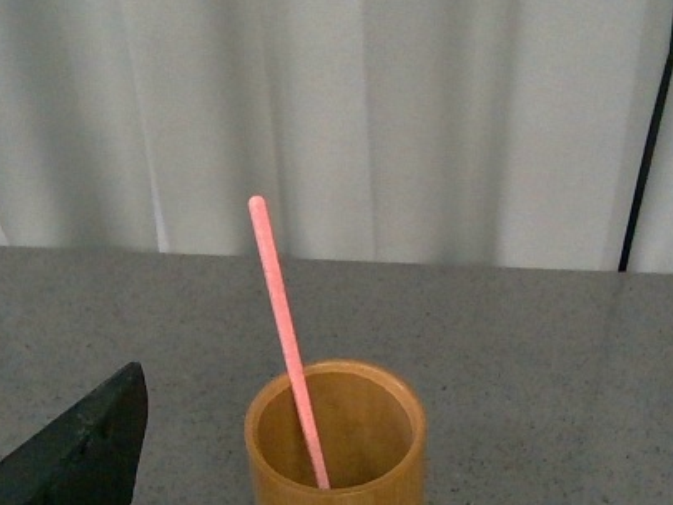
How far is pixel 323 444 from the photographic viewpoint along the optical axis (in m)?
0.335

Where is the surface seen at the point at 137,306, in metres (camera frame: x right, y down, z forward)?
(-0.176, 0.047, 0.588)

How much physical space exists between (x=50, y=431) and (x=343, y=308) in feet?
1.629

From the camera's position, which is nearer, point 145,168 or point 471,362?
point 471,362

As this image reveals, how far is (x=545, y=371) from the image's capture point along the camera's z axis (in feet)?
1.648

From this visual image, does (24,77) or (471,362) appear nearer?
(471,362)

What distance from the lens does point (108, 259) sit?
654mm

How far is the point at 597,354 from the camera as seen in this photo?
1.693 ft

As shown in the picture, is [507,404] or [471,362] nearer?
[507,404]

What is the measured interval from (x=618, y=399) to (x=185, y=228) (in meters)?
0.414

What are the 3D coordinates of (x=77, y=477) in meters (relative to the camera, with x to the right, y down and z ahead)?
(-0.031, 0.027, 0.081)

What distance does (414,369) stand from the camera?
50.7 centimetres

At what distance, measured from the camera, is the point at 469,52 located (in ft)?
1.822

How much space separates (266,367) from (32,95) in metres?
0.335

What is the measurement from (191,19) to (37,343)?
29.4 cm

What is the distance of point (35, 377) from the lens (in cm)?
51.3

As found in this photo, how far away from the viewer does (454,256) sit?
65.6cm

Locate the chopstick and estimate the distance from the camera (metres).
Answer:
(286, 328), 0.307 metres
